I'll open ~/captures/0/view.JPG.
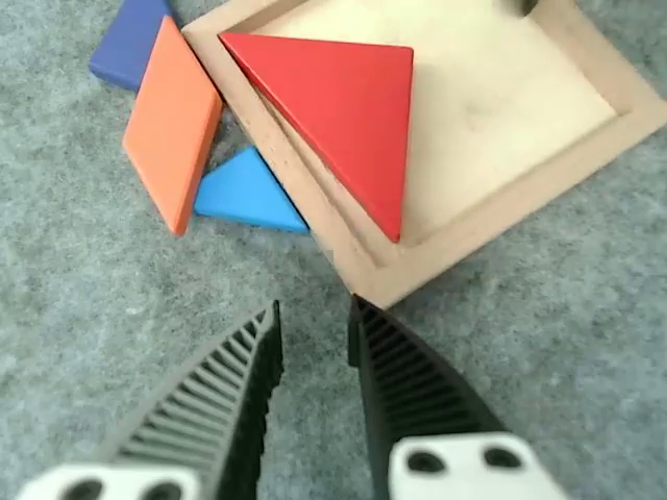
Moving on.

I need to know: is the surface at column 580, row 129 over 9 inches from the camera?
Nope
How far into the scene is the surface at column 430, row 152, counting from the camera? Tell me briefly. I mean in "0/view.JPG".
About 6.3 inches from the camera.
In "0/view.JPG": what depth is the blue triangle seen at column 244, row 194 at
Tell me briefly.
That's 5.9 inches.
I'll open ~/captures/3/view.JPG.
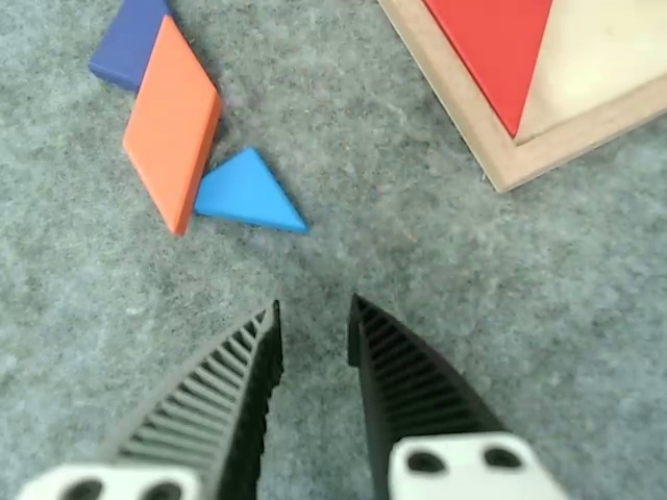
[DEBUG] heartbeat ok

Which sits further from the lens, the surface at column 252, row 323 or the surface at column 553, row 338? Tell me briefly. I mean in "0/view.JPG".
The farther one is the surface at column 553, row 338.
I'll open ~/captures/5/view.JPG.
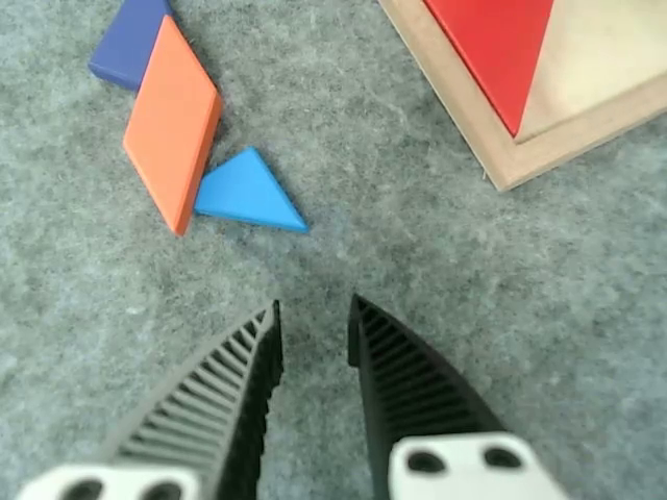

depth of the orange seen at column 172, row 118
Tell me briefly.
Around 5.8 inches.
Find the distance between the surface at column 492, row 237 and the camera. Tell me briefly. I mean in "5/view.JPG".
6.0 inches, roughly.
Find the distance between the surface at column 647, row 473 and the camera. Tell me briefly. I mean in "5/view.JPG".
Looks like 5.3 inches.
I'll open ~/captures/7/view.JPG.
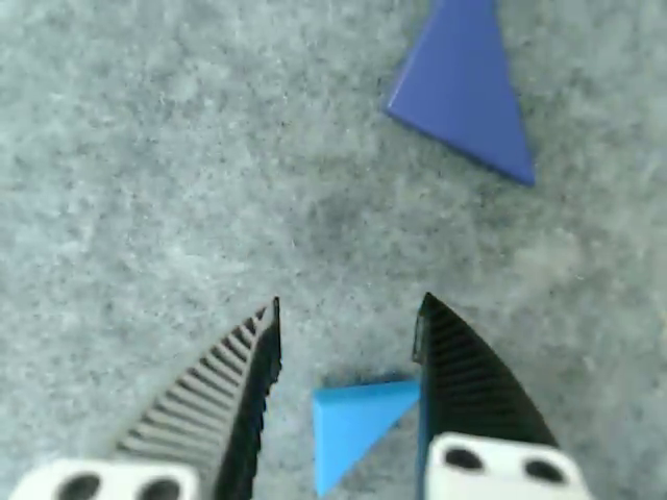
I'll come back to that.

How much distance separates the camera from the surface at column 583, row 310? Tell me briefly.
It's 5.9 inches away.
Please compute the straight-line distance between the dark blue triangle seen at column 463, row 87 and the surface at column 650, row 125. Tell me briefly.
Looks like 2.4 inches.
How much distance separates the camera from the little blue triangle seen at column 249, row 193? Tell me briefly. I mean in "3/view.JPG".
It's about 5.9 inches away.
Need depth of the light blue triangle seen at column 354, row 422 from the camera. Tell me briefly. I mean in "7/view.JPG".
It's about 5.7 inches away.
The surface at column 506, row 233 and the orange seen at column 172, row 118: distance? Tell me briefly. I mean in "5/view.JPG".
My estimate is 4.4 inches.
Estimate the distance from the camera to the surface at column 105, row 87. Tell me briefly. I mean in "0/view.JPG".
I'd estimate 6.8 inches.
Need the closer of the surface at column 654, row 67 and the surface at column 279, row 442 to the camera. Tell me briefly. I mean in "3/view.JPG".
That's the surface at column 279, row 442.
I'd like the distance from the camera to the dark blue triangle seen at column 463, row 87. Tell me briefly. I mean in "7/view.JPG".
It's 4.9 inches away.
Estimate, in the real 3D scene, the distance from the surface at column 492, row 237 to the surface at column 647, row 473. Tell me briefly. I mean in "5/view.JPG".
Best guess: 3.2 inches.
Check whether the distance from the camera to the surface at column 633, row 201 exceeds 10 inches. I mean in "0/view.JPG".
Nope
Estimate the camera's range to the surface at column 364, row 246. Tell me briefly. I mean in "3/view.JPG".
Close to 6.1 inches.
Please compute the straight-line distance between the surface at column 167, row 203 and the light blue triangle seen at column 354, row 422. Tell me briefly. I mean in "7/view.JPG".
Approximately 3.4 inches.
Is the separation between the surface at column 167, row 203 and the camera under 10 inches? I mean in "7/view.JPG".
Yep
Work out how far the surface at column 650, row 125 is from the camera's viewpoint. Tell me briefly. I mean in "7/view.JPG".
5.5 inches from the camera.
